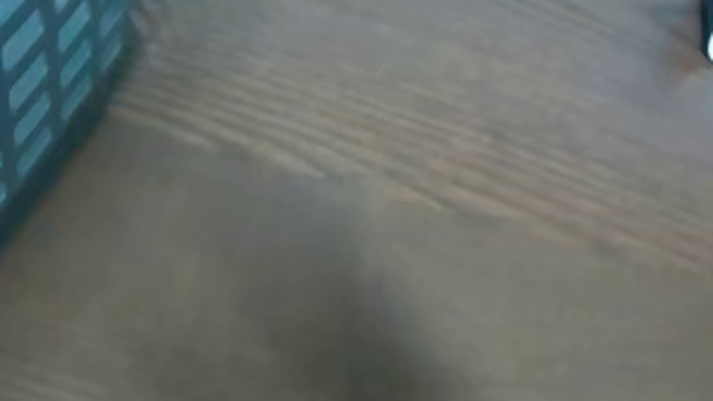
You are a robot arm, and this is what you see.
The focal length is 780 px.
- deeper of point column 42, row 176 and point column 678, row 190: point column 678, row 190
- point column 214, row 171 distance to camera: 17.5 inches
- foreground pick, point column 262, row 289 vs point column 30, row 27: point column 30, row 27
- point column 66, row 181 camera depth: 16.7 inches
